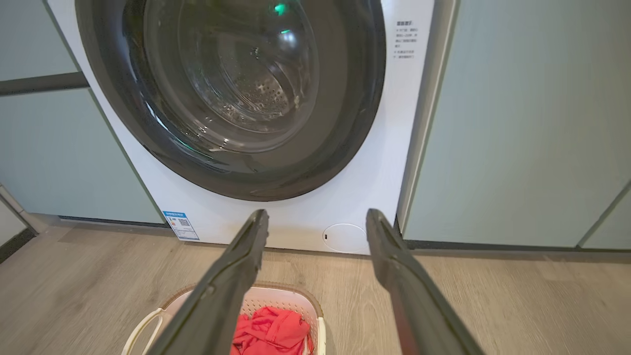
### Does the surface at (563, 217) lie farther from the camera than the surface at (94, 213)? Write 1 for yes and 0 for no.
0

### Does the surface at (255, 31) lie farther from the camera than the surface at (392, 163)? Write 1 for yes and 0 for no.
0

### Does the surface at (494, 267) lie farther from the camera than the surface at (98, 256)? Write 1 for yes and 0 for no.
0

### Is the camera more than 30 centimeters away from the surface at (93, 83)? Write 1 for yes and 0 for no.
1

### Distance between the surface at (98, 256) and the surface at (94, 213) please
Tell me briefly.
Between the surface at (98, 256) and the surface at (94, 213), the distance is 13.5 centimeters.

